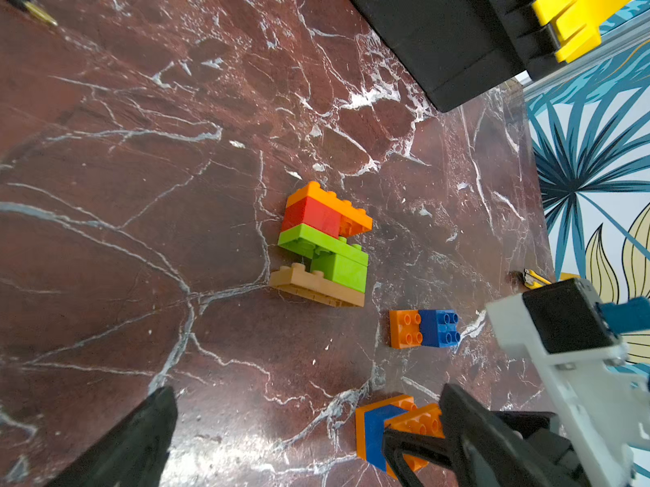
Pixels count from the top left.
Depth-wise, which is further back, pixel (x=376, y=89) or pixel (x=200, y=358)? Pixel (x=376, y=89)
Depth-wise, which is further back, pixel (x=105, y=462) or pixel (x=77, y=117)? Pixel (x=77, y=117)
Depth-wise, which is further back, pixel (x=628, y=93) or pixel (x=114, y=304)? Pixel (x=628, y=93)
Is the gap between the camera and pixel (x=189, y=136) smaller than 10 cm? Return a boolean. False
